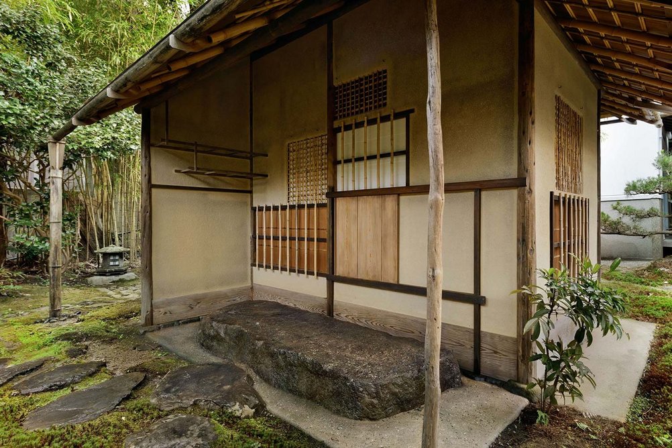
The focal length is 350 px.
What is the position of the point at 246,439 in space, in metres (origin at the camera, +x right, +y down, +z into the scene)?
(-0.58, 1.39, 2.23)

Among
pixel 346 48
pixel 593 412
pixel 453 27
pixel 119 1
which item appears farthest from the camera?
pixel 119 1

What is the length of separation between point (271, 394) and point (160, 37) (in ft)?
25.0

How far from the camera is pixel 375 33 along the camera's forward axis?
12.3 feet

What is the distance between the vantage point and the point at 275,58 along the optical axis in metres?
5.07

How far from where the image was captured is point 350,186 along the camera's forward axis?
13.1ft

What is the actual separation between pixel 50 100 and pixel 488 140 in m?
7.48

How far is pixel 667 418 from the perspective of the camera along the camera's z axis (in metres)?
2.46

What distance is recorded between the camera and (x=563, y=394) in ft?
7.92

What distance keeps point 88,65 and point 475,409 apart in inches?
346

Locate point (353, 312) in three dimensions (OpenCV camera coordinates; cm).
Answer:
(19, 100, 391)

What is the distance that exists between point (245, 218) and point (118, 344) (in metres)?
2.31

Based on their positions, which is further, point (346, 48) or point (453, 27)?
point (346, 48)

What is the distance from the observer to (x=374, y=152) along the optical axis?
3.80 metres

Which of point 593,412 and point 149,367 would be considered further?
point 149,367

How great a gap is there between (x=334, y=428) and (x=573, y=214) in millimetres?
3263

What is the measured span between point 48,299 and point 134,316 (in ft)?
7.34

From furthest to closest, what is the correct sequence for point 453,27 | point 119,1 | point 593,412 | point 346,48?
point 119,1 → point 346,48 → point 453,27 → point 593,412

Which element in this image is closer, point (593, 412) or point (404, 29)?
point (593, 412)

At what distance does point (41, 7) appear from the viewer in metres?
6.07

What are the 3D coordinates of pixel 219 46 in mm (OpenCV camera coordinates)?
(-1025, -1563, 3055)

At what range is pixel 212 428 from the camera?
7.63 ft

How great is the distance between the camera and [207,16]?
237cm
